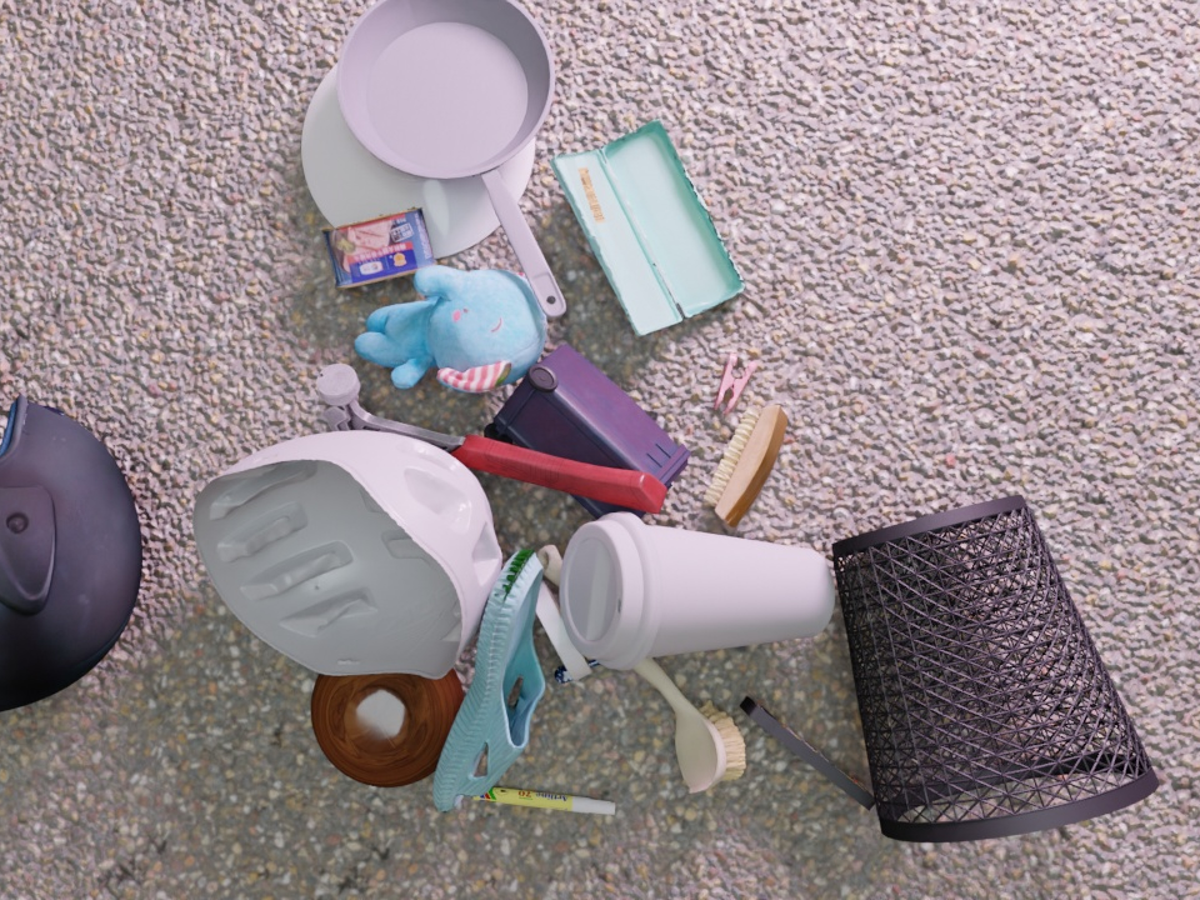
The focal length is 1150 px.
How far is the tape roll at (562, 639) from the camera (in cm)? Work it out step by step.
Edge pixels: (539, 588), (585, 676)
Actual span parallel to the image plane ≈ 9.0 cm
Apparent span = √((585 − 539)² + (676 − 588)²) = 99 px
Distance = focal length × actual span ÷ apparent span = 1150 × 9.0 ÷ 99 = 104.5 cm
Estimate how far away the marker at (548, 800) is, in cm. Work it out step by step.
Edge pixels: (479, 796), (615, 811)
Actual span parallel to the image plane ≈ 12.8 cm
Apparent span = √((615 − 479)² + (811 − 796)²) = 137 px
Distance = focal length × actual span ÷ apparent span = 1150 × 12.8 ÷ 137 = 107.4 cm
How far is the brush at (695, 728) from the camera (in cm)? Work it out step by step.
Edge pixels: (537, 552), (745, 769)
Actual span parallel to the image plane ≈ 27.2 cm
Apparent span = √((745 − 537)² + (769 − 552)²) = 301 px
Distance = focal length × actual span ÷ apparent span = 1150 × 27.2 ÷ 301 = 103.9 cm
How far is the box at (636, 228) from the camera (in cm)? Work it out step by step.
Edge pixels: (607, 144), (694, 316)
Actual span parallel to the image plane ≈ 18.1 cm
Apparent span = √((694 − 607)² + (316 − 144)²) = 193 px
Distance = focal length × actual span ÷ apparent span = 1150 × 18.1 ÷ 193 = 107.8 cm
